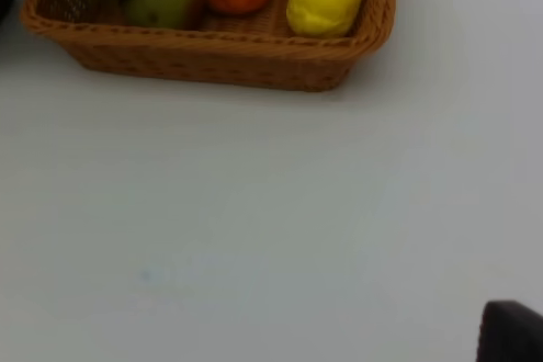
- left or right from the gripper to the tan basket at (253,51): Right
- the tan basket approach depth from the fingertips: 15.2 inches
